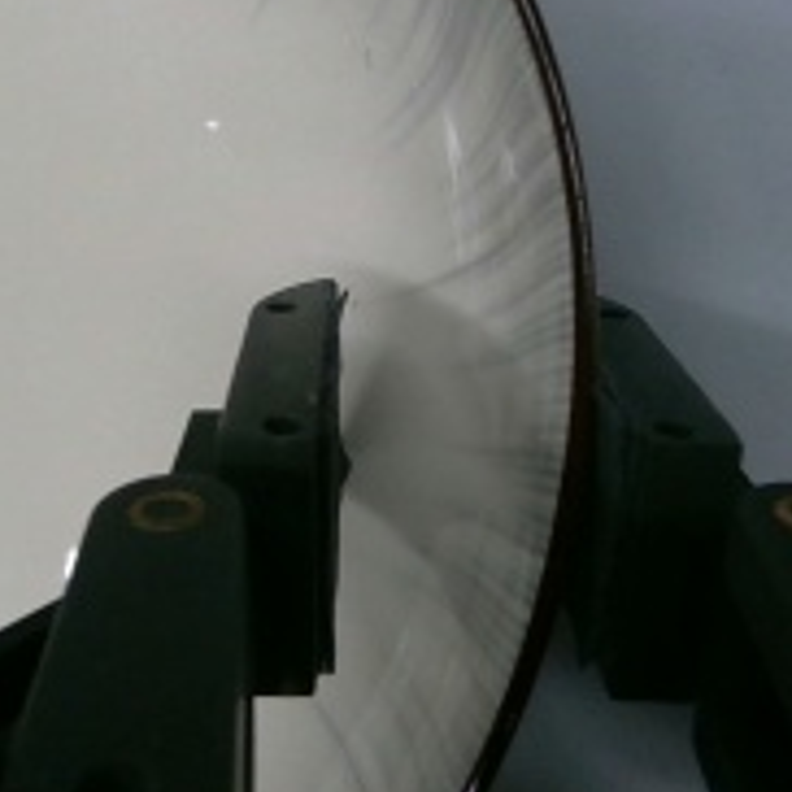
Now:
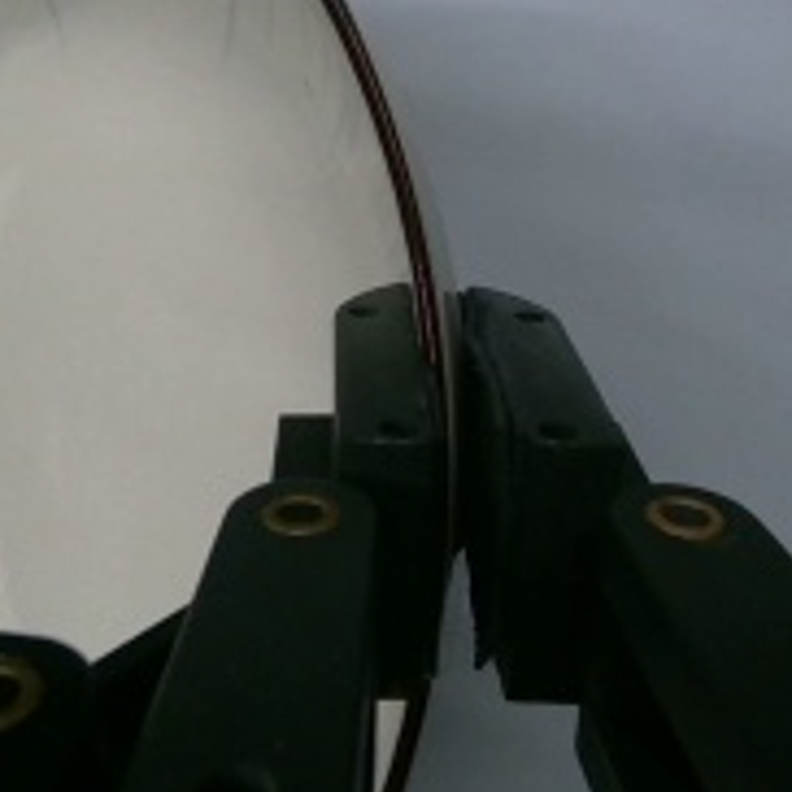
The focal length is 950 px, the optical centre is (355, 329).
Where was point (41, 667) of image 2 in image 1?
on the gripper
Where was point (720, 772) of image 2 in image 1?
on the gripper
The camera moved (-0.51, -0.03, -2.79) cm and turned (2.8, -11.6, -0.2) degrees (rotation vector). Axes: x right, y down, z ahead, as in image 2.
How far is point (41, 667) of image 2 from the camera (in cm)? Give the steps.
Match in image 1: it moves with the camera, so can't triangulate
Depth ≈ 6.0 cm
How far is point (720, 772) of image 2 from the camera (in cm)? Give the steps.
Match in image 1: it moves with the camera, so can't triangulate
Depth ≈ 5.2 cm
